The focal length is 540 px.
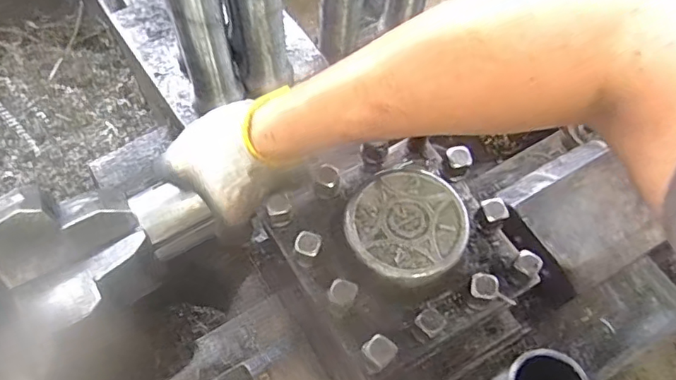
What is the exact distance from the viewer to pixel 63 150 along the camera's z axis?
94.9 centimetres

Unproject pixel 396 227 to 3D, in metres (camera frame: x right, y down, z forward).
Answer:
(0.038, 0.026, 0.360)

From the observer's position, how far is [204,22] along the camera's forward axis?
0.495 metres

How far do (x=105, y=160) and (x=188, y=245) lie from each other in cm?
25.8

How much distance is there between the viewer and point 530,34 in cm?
26.8

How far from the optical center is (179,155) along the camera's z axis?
0.397 metres

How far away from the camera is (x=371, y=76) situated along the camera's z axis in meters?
0.314

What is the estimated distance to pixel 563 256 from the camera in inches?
19.00

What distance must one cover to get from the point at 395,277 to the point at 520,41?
0.519 feet

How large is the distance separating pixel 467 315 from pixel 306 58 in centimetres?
37.3

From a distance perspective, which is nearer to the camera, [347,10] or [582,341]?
[582,341]

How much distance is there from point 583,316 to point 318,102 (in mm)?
391

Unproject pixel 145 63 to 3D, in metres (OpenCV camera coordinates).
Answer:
(-0.225, -0.144, 0.620)

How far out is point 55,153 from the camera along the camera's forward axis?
943mm

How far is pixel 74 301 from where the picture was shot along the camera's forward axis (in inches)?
14.91

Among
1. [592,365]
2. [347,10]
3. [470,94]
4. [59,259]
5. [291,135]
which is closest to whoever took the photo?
[470,94]

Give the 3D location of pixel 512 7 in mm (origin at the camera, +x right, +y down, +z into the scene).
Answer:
(84, -88, 275)

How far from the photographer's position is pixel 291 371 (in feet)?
1.690

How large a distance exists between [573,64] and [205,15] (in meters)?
0.339

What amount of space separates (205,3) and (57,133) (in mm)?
704

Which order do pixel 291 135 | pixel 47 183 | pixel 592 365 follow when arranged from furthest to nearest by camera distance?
pixel 47 183, pixel 592 365, pixel 291 135

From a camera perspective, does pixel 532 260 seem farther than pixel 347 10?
No

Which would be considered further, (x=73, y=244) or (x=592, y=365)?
(x=592, y=365)
